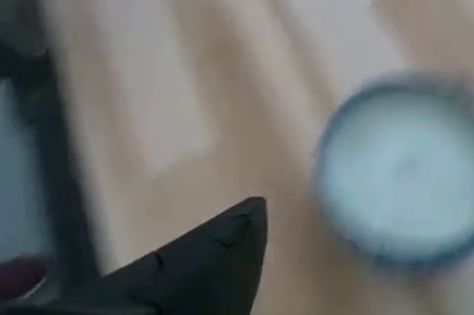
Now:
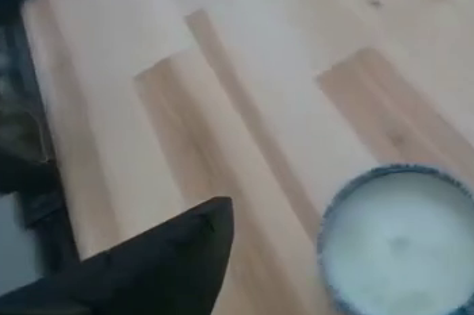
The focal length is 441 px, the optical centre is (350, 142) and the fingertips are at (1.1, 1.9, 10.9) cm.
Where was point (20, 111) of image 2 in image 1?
out of view
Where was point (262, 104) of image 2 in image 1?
[303, 16]
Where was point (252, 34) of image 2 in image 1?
out of view
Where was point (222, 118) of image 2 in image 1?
[255, 25]
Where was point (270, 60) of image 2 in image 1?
out of view
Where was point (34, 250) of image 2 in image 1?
[31, 153]
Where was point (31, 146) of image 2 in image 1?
[28, 29]
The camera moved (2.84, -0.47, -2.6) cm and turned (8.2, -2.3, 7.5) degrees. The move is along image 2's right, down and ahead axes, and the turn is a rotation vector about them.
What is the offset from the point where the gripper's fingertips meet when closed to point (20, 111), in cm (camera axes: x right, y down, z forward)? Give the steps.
In image 1: out of view, so can't triangulate
Estimated depth ≈ 22.8 cm
Right of the camera ≈ -17.3 cm
Down from the camera ≈ -1.6 cm
Offset = (right, down, depth) − fingertips = (-17.3, -1.6, 22.8) − (1.1, 1.9, 10.9) = (-18.4, -3.5, 11.9) cm
If I closed now, would that point be between the fingertips? no
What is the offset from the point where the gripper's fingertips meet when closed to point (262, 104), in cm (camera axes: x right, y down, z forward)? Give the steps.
In image 1: (303, 16)
Lens distortion: small
Without the rotation = (303, 16) rotated by (-8.2, 2.3, -7.5) degrees = (310, 88)
Disparity in x = 310 − 262 = 48 px
Pixels from centre = 310 − 350 = -40 px
Depth = (focal length × move right − pixels from centre × move ahead) / disparity = (441 × 2.84 − (-40) × (-2.6)) / 48 = (1252.44 − 104) / 48 = 1148.44 / 48 = 23.9 cm
Right of the camera = (x − centre x) × depth / focal length = (262 − 350) × 23.9 / 441 = -4.8 cm
Down from the camera = (y − centre y) × depth / focal length = (104 − 142) × 23.9 / 441 = -2.1 cm
Offset = (right, down, depth) − fingertips = (-4.8, -2.1, 23.9) − (1.1, 1.9, 10.9) = (-5.9, -4.0, 13.0) cm
If I closed now, would that point be between the fingertips? no
